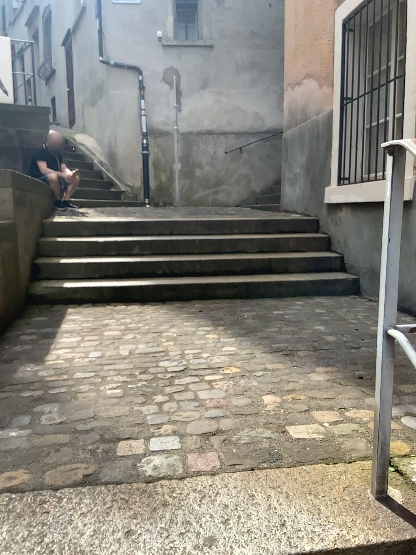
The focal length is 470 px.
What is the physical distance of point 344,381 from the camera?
78.9 inches

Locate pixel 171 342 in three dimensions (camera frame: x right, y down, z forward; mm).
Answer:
(-202, 399, 2617)

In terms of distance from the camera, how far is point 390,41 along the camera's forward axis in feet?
12.0

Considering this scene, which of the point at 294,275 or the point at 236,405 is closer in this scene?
the point at 236,405

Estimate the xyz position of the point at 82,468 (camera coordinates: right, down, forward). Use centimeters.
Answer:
(-36, 57, 135)

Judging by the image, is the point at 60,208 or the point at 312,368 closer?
the point at 312,368

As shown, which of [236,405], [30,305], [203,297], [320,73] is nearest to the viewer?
[236,405]

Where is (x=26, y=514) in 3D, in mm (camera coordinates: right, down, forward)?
(-448, 599, 1152)

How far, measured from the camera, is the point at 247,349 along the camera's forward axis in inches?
97.9

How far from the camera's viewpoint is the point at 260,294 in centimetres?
380

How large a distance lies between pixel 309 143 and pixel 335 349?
2.93 m

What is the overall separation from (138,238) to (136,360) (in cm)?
229

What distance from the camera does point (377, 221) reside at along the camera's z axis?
3568mm

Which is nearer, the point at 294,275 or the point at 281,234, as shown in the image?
the point at 294,275

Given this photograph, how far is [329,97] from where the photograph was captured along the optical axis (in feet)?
14.9

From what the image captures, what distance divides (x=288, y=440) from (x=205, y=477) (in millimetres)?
333

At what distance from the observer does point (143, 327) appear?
2.94 m

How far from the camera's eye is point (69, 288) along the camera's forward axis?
3617 mm

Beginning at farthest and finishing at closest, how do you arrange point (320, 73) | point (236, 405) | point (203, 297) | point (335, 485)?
1. point (320, 73)
2. point (203, 297)
3. point (236, 405)
4. point (335, 485)

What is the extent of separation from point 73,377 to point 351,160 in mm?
3228

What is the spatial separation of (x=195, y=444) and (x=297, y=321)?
1719 millimetres

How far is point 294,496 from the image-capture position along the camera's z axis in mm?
1207

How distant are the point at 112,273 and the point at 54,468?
2.66 metres
